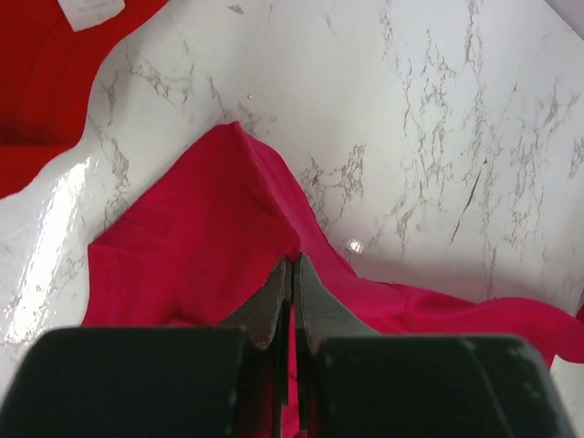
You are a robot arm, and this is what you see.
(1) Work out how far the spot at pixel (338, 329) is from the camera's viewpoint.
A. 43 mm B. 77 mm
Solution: B
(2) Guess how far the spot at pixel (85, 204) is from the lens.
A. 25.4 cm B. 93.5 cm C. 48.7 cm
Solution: A
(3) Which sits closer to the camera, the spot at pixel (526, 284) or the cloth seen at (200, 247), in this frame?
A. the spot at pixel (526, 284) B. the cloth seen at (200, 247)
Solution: B
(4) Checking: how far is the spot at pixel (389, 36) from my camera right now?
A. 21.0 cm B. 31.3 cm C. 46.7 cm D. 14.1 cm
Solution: B
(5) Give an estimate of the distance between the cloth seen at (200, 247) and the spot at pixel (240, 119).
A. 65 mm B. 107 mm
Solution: B
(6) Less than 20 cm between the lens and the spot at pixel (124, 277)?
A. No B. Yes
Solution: A
